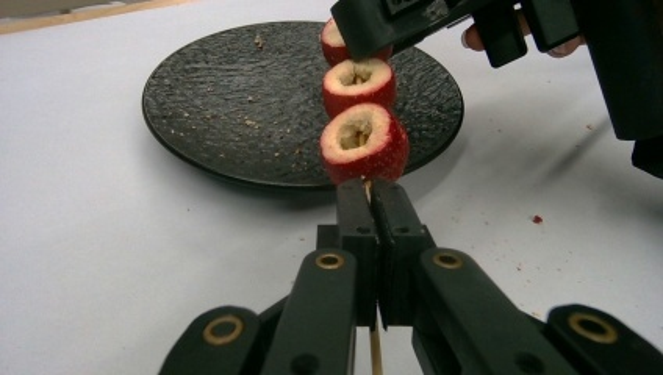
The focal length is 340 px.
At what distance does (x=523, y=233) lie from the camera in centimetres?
17.8

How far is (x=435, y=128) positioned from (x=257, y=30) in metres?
0.179

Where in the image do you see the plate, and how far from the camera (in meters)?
(211, 117), 0.210 meters

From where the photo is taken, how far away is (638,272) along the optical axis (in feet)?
0.539

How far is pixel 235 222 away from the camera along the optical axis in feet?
0.562

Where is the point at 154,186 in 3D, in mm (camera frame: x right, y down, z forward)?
(-97, -1, 185)

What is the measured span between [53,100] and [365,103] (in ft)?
0.790

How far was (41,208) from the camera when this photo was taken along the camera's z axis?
170 millimetres

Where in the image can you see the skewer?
(374, 344)

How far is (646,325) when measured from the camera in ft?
0.478

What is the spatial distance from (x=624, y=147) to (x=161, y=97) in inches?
12.32

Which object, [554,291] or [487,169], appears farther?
[487,169]

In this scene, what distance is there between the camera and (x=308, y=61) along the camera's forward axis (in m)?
0.275

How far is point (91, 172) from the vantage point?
18.9cm

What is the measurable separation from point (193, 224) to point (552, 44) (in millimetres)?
177

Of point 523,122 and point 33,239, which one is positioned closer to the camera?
point 33,239

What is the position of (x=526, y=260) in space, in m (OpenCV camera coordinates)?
(0.096, 0.036, 0.166)

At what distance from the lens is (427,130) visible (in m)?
0.207

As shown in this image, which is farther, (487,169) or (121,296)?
(487,169)
